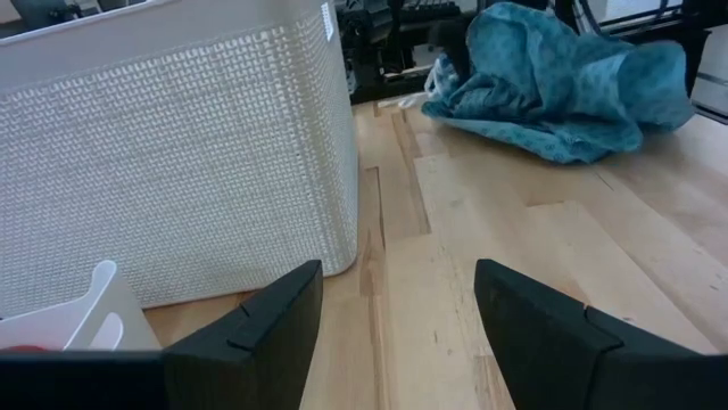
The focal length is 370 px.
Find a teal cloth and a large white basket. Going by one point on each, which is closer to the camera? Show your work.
Teal cloth: pixel (564, 95), depth: about 38.0 cm
Large white basket: pixel (178, 148), depth: about 25.3 cm
Compare the depths: 25.3 < 38.0
Closer: large white basket
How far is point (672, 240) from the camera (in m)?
0.268
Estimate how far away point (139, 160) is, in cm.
25.6
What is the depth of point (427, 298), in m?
0.272
